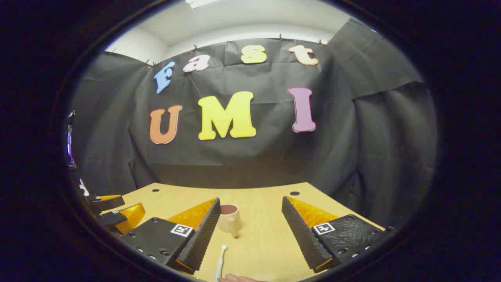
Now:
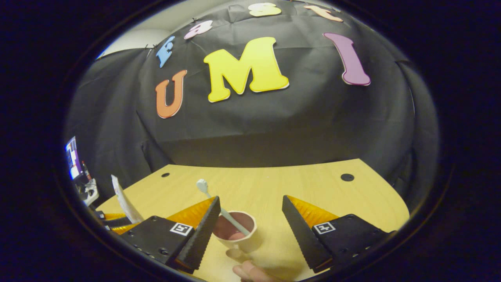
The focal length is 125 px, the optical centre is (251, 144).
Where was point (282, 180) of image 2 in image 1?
[248, 196]
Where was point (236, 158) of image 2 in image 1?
[215, 182]
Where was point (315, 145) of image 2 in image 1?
[271, 174]
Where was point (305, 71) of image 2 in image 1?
[268, 123]
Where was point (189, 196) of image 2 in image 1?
[183, 206]
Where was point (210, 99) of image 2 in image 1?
[200, 137]
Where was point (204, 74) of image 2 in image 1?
[196, 114]
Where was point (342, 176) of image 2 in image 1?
[290, 193]
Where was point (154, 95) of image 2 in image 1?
[149, 120]
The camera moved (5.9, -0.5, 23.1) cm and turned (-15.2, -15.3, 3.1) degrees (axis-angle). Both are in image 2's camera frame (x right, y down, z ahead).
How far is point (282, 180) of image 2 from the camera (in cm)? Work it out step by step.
Match in image 1: (248, 196)
Lens distortion: too large to triangulate
Estimated depth ≈ 42.7 cm
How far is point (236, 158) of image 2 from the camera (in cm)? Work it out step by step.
Match in image 1: (215, 182)
Lens distortion: too large to triangulate
Estimated depth ≈ 56.3 cm
